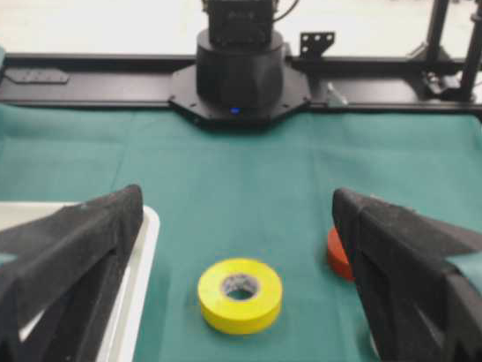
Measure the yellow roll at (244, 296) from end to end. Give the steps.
Actual size ≈ 7.3 cm
Edge pixels: (198, 296), (281, 296)
Apparent size = 281 - 198 = 83 px
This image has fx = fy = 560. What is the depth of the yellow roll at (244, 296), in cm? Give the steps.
Depth = focal length × actual size / apparent size = 560 × 7.3 / 83 = 49.3 cm
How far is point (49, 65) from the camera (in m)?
0.948
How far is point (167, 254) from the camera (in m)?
0.566
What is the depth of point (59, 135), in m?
0.761
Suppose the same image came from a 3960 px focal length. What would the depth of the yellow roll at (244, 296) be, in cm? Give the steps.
Depth = focal length × actual size / apparent size = 3960 × 7.3 / 83 = 348.3 cm
